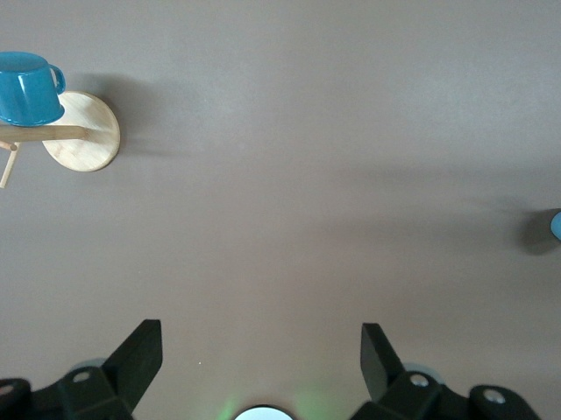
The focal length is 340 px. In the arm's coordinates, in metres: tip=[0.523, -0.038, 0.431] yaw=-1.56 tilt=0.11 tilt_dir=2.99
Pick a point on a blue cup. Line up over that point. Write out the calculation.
Blue cup: pixel (31, 83)
Where the gripper would land: (281, 199)
Error right in the image ≈ -0.295 m
Error up in the image ≈ 0.171 m
Image right, in the arm's axes = (cos(yaw), sin(yaw)) = (cos(-1.56), sin(-1.56)) = (0.011, -1.000)
Image up, in the arm's axes = (-sin(yaw), cos(yaw)) = (1.000, 0.011)
Move = error right · image right + error up · image up = -0.295 · (0.011, -1.000) + 0.171 · (1.000, 0.011) = (0.168, 0.297) m
Target = tip + move = (0.523, -0.038) + (0.168, 0.297) = (0.691, 0.259) m
Length of the move = √(0.168² + 0.297²) = 0.341 m
Lined up to begin with (within 0.02 m)? 0.341 ≥ 0.02, so no
